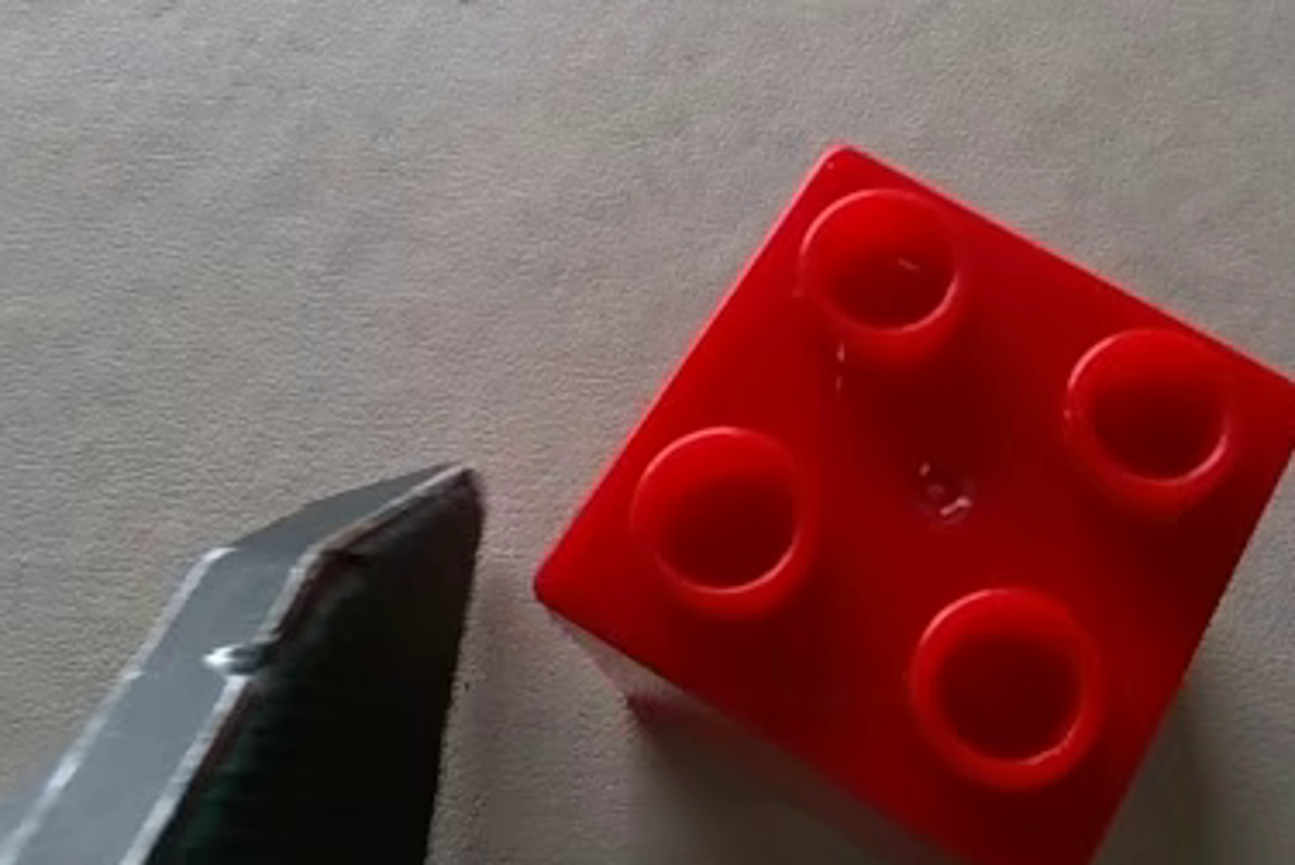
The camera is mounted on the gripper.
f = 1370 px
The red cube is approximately 3.5 cm in width.
